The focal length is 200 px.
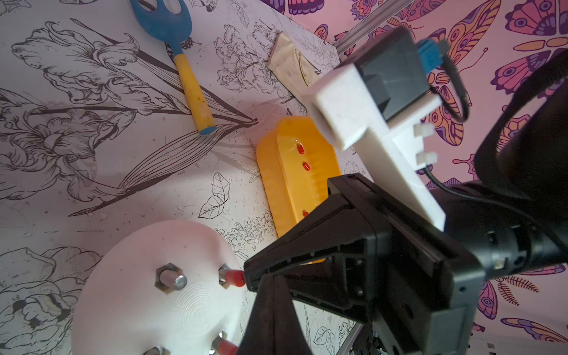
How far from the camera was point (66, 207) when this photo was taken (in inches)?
7.08

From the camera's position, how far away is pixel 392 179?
10.3 cm

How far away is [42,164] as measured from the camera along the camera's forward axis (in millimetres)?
175

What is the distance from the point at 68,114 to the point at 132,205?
101 mm

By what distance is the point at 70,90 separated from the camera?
0.199m

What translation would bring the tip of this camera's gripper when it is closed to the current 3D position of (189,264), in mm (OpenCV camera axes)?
(-58, 7, 40)

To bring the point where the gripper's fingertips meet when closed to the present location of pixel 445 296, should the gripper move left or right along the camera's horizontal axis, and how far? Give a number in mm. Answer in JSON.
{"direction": "right", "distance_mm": 70}

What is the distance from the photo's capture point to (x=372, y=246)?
0.102m

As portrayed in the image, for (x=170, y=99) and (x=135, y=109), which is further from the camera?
(x=170, y=99)

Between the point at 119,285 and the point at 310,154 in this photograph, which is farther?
the point at 310,154

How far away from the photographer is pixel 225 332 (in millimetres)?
138

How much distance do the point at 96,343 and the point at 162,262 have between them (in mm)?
49

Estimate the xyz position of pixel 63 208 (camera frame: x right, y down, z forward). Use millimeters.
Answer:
(-189, 29, 178)

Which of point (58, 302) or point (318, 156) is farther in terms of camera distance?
point (318, 156)

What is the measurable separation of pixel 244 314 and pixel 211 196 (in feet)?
0.510

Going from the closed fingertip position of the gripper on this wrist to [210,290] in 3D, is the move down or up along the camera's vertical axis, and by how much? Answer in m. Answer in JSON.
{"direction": "down", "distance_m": 0.023}

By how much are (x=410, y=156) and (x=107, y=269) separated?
195 millimetres

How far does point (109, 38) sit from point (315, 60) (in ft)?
1.623

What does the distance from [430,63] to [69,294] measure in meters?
0.297

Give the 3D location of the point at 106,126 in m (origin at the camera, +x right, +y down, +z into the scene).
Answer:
(-0.180, -0.048, 0.213)

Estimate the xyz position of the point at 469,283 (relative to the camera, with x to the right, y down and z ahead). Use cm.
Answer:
(7.6, 4.0, 7.7)

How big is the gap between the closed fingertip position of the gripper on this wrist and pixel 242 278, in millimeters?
46

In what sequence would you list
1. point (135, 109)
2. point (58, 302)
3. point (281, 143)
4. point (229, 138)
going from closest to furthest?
1. point (58, 302)
2. point (135, 109)
3. point (229, 138)
4. point (281, 143)

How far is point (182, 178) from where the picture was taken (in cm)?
25.4

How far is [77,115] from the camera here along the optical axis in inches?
7.84

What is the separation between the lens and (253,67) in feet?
1.286

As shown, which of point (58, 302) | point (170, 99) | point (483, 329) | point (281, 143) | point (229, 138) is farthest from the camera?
point (483, 329)
